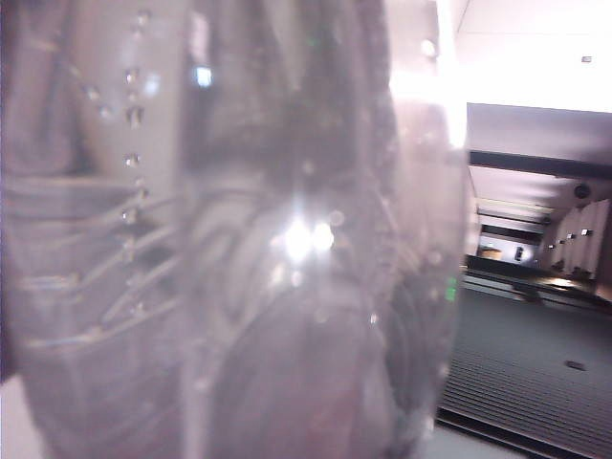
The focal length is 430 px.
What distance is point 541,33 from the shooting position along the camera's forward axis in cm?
366.6

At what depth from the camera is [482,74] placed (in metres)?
3.683

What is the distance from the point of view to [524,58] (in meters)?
3.645

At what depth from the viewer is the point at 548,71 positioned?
3585mm

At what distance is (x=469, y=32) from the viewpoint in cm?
379.8

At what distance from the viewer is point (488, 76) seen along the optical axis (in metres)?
3.669
